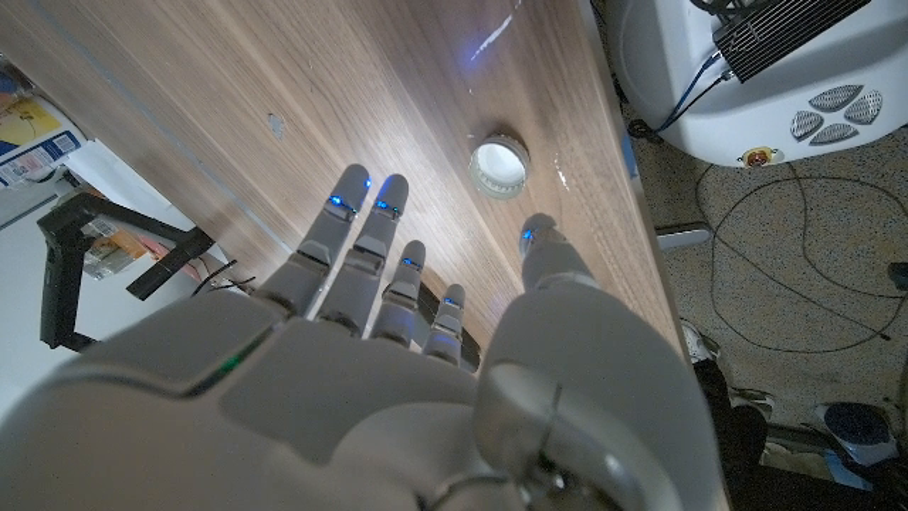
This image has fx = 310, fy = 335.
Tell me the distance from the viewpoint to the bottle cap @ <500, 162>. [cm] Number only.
19.6
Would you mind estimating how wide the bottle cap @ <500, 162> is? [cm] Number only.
3.7
